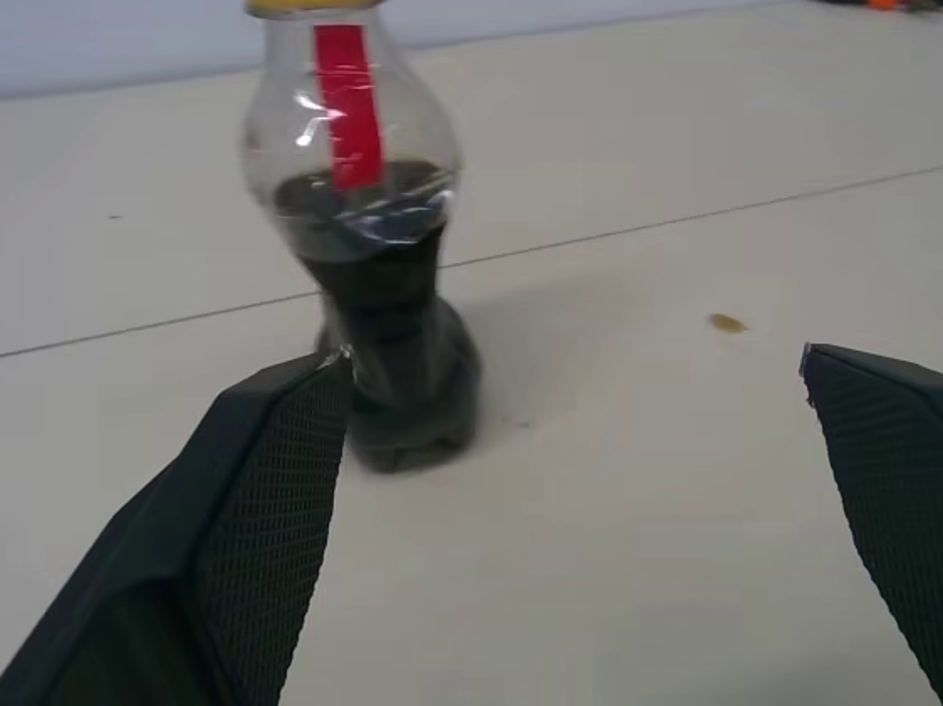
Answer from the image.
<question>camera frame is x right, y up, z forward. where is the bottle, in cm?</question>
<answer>(-4.1, 3.3, 15.1)</answer>
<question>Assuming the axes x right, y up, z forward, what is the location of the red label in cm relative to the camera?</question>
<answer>(-4.1, 5.2, 14.8)</answer>
